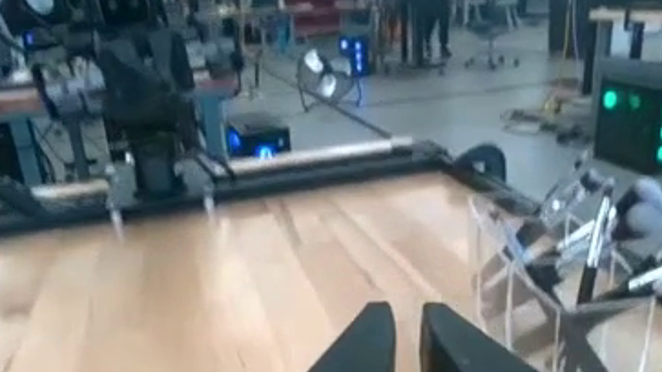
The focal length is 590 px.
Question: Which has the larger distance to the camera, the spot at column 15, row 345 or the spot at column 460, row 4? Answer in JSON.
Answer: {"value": "spot at column 460, row 4"}

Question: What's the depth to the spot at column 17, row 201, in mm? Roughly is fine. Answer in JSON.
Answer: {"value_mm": 661}

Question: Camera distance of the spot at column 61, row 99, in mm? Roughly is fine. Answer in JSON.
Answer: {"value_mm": 540}

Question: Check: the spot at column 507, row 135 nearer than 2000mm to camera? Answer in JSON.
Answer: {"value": false}

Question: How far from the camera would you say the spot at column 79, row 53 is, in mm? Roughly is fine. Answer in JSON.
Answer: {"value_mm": 549}

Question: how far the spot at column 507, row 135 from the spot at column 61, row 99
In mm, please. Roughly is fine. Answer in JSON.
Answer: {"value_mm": 3676}

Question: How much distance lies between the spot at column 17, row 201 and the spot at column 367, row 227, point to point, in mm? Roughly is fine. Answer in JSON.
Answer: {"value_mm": 390}

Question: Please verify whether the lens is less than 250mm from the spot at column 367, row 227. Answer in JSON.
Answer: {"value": false}

